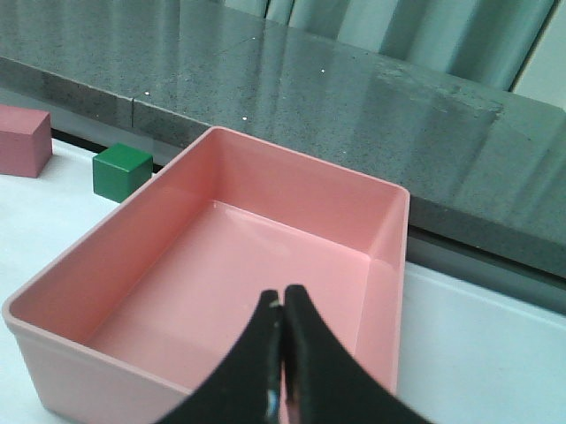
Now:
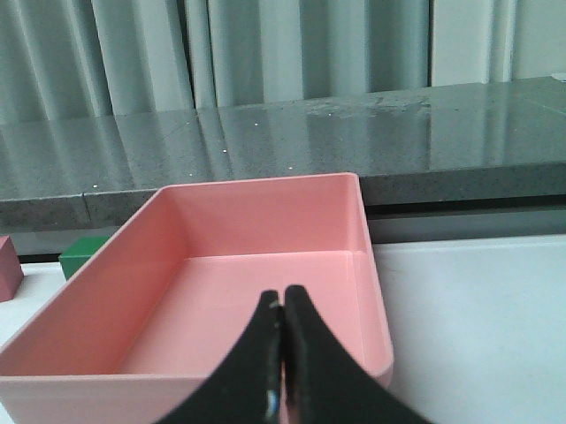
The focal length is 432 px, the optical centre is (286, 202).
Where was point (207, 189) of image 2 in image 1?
[256, 147]
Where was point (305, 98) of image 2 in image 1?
[381, 53]
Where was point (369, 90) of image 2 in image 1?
[449, 70]
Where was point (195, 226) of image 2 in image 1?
[232, 175]
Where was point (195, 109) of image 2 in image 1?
[265, 20]
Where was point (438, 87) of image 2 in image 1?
[519, 96]
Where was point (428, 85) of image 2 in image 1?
[510, 89]
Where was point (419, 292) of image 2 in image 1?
[420, 330]
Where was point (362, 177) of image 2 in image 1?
[412, 196]
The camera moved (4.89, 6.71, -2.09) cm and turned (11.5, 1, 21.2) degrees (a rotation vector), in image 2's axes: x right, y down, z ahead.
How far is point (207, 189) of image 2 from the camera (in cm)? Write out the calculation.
In image 1: (256, 147)
Lens distortion: small
Corrected for the turn = (256, 147) rotated by (-11.5, -1, -21.2) degrees = (247, 248)
Shift in y = 248 − 189 = 59 px
Pixels from centre = 248 − 202 = 46 px
Depth = (focal length × move down − pixels from centre × move ahead) ÷ shift = (432 × 6.71 − 46 × (-2.09)) ÷ 59 = (2898.72 − (-96.14)) ÷ 59 = 2994.86 ÷ 59 = 50.8 cm
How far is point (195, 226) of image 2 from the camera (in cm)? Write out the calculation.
In image 1: (232, 175)
Lens distortion: small
Corrected for the turn = (232, 175) rotated by (-11.5, -1, -21.2) degrees = (234, 283)
Shift in y = 283 − 226 = 57 px
Pixels from centre = 283 − 202 = 81 px
Depth = (focal length × move down − pixels from centre × move ahead) ÷ shift = (432 × 6.71 − 81 × (-2.09)) ÷ 57 = (2898.72 − (-169.29)) ÷ 57 = 3068.01 ÷ 57 = 53.8 cm
